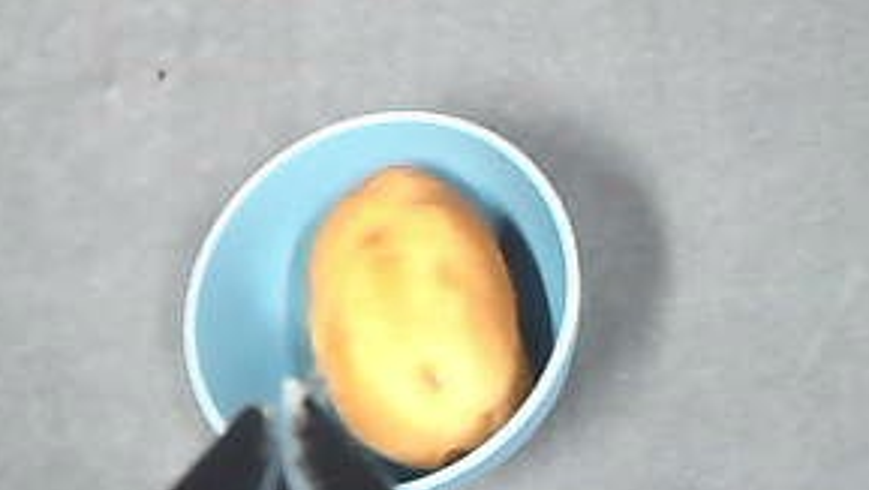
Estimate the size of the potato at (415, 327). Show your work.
Actual size: about 8.9 cm
Endpoints: (377, 175), (449, 460)
Size in the image = sqrt((449 - 377)^2 + (460 - 175)^2) = 294 px
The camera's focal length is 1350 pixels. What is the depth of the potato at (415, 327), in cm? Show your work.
Distance = focal length * actual size / size in the image = 1350 * 8.9 / 294 = 40.9 cm
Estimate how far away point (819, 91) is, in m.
0.425
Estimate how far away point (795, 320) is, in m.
0.398
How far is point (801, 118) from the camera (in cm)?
42.4
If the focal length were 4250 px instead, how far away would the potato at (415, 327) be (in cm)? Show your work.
Distance = focal length * actual size / size in the image = 4250 * 8.9 / 294 = 128.7 cm
